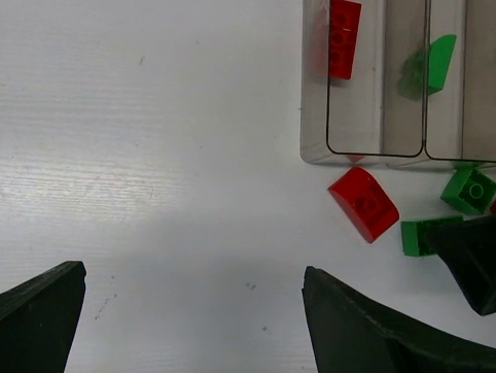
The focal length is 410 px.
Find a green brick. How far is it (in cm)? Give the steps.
Location: (469, 191)
Edges: (451, 180), (490, 204)
Apparent size = sqrt((490 - 451)^2 + (204 - 180)^2) = 46 px
Physical size ≈ 3.9 cm
Depth = focal length * physical size / apparent size = 410 * 3.9 / 46 = 34.8 cm
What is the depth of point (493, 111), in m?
0.376
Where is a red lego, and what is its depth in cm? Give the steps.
Location: (362, 198)
Edges: (345, 175), (386, 230)
Apparent size = sqrt((386 - 345)^2 + (230 - 175)^2) = 69 px
Physical size ≈ 5.8 cm
Depth = focal length * physical size / apparent size = 410 * 5.8 / 69 = 34.5 cm
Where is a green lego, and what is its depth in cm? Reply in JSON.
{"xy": [441, 49], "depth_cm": 33.1}
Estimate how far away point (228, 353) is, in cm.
35.2
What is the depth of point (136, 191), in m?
0.337
